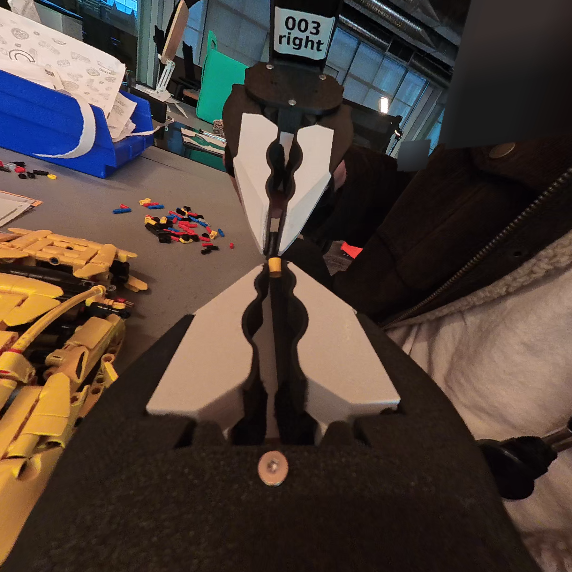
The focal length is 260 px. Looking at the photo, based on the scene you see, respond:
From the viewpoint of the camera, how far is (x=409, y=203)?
0.26 meters

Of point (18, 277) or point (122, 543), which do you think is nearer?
point (122, 543)

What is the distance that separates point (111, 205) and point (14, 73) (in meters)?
0.25

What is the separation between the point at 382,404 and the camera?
2.59 inches

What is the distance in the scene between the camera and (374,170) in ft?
1.01

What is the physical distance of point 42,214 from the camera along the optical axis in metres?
0.29

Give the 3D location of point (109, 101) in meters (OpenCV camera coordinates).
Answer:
(-0.287, -0.299, 0.413)

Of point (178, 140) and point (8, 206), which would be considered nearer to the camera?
point (8, 206)

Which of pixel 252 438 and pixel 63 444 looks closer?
pixel 63 444

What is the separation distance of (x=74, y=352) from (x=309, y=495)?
161 millimetres

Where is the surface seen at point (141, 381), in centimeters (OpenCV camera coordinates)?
(-4.0, 2.6, 6.9)

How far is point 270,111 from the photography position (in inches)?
7.11

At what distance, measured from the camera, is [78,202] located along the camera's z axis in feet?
1.08

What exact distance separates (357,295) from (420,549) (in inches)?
10.47

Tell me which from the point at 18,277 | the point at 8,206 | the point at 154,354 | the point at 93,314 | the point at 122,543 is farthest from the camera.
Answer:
the point at 8,206

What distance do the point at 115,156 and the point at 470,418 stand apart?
0.52 metres

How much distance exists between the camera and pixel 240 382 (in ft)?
0.23

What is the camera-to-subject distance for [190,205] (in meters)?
0.45

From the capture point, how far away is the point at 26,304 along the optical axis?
0.430 ft

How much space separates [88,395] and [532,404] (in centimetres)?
27.8

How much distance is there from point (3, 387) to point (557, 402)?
0.28 m

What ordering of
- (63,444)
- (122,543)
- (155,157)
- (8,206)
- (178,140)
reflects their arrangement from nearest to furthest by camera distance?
(122,543), (63,444), (8,206), (155,157), (178,140)

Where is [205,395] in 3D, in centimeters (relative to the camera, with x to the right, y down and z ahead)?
(-2.1, 2.8, 6.6)
